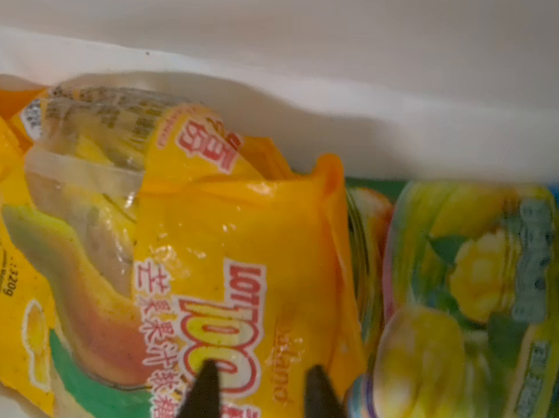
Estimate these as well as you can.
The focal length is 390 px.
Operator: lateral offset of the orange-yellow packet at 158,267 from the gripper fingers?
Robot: 4.1 centimetres to the left.
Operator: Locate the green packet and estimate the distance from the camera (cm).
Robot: 477,311, 13.1 centimetres
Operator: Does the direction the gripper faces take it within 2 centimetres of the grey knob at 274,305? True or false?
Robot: Not in this picture.
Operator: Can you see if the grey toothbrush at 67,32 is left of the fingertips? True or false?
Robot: Can't see any grey toothbrush.
